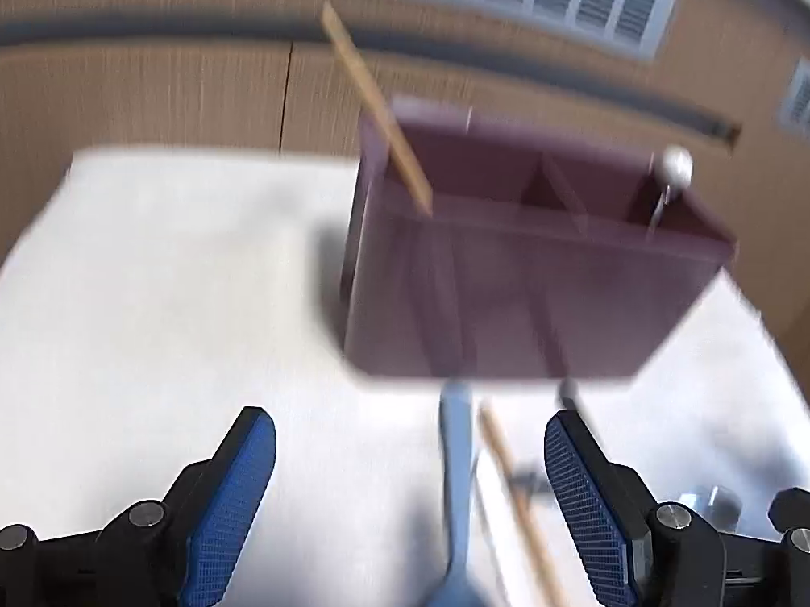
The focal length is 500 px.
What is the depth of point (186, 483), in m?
0.081
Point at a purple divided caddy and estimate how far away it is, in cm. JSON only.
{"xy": [537, 270], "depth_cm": 19.2}
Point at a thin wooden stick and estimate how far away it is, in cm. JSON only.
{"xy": [425, 205], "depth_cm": 16.9}
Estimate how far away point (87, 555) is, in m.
0.063
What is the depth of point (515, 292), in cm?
20.0
